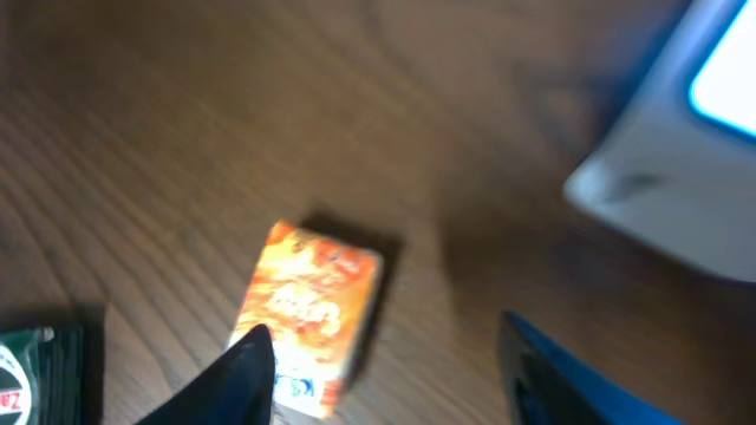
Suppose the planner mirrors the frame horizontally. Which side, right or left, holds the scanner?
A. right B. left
B.

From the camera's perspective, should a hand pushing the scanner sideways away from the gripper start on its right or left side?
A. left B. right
A.

